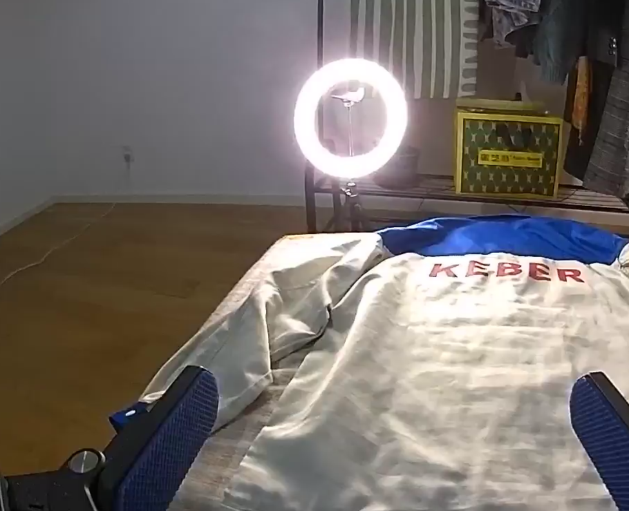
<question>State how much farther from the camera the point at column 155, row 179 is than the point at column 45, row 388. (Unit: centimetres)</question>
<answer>approx. 127.3 cm</answer>
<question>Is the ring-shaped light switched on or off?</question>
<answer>The ring-shaped light is switched on and glowing brightly.</answer>
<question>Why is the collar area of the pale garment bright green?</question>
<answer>The collar area of the pale garment is actually blue, not green.</answer>
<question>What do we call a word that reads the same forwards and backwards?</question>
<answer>A word that reads the same forwards and backwards is called a palindrome.</answer>
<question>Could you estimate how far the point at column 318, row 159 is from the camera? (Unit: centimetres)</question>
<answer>approx. 90.4 cm</answer>
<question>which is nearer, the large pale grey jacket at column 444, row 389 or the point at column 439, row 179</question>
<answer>the large pale grey jacket at column 444, row 389</answer>
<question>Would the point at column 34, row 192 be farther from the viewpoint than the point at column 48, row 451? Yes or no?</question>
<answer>yes</answer>
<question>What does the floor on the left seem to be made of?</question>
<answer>The floor seems to be made of wood or a wood-look laminate.</answer>
